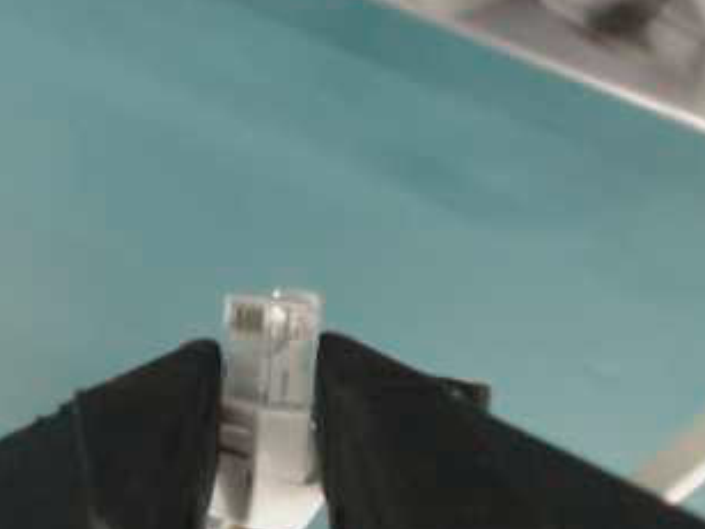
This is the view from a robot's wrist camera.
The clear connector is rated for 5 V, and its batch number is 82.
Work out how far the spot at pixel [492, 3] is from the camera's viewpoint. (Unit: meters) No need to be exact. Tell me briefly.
Looks like 0.18 meters.
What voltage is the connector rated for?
The connector is rated for 5 V.
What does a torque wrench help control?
How tightly a bolt is fastened
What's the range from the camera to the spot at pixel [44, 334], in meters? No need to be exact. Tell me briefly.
Depth: 0.23 meters.
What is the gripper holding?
A clear plastic connector
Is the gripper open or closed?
Closed on an object
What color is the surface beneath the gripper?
Teal
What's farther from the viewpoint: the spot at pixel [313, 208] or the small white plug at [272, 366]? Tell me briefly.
Probably the spot at pixel [313, 208].
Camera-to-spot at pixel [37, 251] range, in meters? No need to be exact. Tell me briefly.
About 0.22 meters from the camera.
